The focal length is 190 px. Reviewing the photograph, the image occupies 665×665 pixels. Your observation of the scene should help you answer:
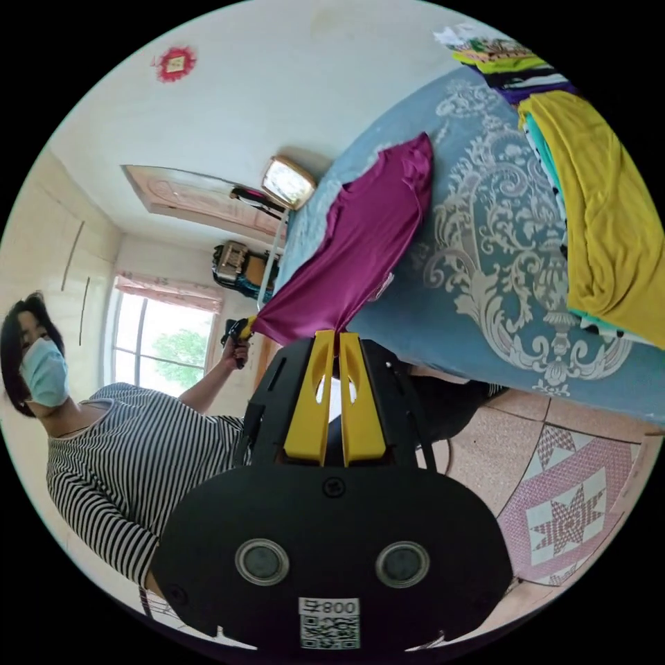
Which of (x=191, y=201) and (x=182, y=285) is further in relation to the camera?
(x=182, y=285)

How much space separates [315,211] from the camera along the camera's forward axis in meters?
1.405

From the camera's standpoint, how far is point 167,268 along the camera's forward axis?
365.6 centimetres

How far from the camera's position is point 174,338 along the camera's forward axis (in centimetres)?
420.8

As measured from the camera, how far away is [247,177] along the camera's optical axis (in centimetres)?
162.5

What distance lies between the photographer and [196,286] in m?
4.114

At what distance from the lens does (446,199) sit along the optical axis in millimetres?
397

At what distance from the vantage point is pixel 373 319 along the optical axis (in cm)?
60.1

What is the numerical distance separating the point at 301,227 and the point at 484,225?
1703mm

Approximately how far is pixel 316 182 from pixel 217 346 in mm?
4527

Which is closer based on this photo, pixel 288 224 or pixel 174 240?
pixel 288 224

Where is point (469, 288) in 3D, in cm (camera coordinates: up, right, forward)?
(10.4, 27.2, 33.1)

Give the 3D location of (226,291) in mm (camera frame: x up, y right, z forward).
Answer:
(1253, -2851, 4543)

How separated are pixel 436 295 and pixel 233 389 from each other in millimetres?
5571

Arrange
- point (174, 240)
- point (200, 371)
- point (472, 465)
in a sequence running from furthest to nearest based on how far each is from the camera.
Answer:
point (200, 371), point (174, 240), point (472, 465)

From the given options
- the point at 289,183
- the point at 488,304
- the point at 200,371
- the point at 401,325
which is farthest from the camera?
the point at 200,371

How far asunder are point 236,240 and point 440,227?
13.858ft

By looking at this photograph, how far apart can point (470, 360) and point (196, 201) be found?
386.6cm

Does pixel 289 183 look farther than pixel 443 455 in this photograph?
Yes

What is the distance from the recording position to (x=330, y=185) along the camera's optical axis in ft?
4.065

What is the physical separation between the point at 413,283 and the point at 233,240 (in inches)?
167.18

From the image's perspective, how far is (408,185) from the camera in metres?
0.490

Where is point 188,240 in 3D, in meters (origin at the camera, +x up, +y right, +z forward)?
(2.344, -3.498, 3.460)
